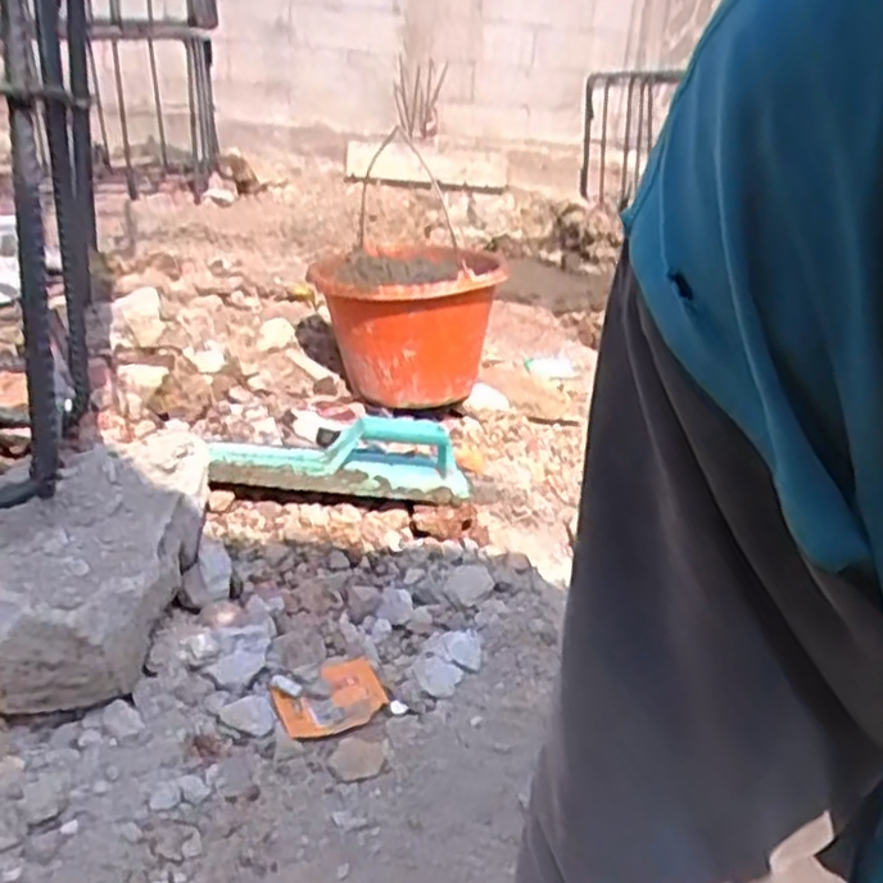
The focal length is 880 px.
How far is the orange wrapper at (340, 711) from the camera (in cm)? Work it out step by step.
Opposite edges: (281, 723), (379, 679)
Actual size ≈ 8.3 cm
Size in the image = sqrt((379 - 281)^2 + (723 - 679)^2) = 107 px
Depth = focal length * actual size / size in the image = 880 * 8.3 / 107 = 68.3 cm
